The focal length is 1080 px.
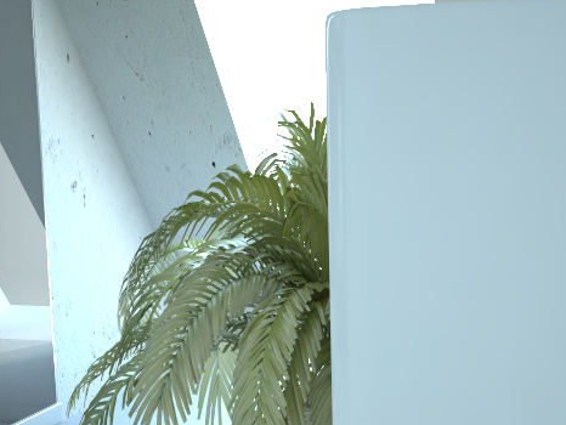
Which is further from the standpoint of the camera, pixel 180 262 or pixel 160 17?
pixel 160 17

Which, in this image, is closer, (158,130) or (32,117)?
(32,117)

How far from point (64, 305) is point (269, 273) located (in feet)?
3.86

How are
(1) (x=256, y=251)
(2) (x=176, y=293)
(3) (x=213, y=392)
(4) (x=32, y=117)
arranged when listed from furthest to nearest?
(4) (x=32, y=117) → (3) (x=213, y=392) → (1) (x=256, y=251) → (2) (x=176, y=293)

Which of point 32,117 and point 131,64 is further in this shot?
point 131,64

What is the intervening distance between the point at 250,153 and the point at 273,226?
1247 mm

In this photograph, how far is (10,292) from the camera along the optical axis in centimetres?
291

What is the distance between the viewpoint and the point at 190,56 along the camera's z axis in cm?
314

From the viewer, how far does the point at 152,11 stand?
3.07 metres

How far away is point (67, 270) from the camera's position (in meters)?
3.18

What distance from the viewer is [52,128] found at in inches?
122

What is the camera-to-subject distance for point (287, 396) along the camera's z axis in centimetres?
192

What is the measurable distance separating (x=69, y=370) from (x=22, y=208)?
0.53 meters

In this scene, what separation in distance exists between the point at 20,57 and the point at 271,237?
1131 mm

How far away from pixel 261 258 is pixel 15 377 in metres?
1.09

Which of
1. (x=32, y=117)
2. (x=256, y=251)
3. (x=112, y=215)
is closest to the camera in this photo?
(x=256, y=251)

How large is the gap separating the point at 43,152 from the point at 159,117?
1.37 ft

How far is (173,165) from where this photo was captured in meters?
3.46

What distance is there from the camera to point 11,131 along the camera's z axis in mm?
2921

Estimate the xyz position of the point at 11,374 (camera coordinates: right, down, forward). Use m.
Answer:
(-0.73, 0.44, 2.91)

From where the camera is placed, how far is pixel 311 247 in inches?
86.1

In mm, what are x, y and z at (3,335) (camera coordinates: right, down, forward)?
(-741, 328, 2874)

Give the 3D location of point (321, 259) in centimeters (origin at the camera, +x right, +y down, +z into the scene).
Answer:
(8, 10, 220)
